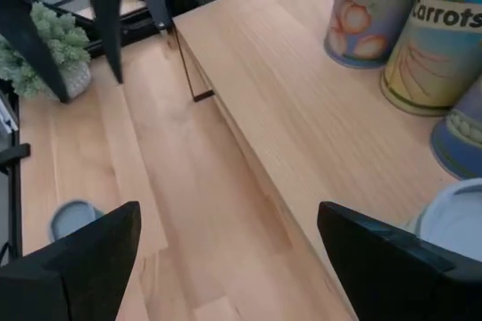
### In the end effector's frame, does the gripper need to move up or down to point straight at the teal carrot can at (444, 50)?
Up

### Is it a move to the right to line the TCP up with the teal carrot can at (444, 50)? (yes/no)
Yes

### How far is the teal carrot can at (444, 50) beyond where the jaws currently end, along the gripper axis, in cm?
10.4 centimeters

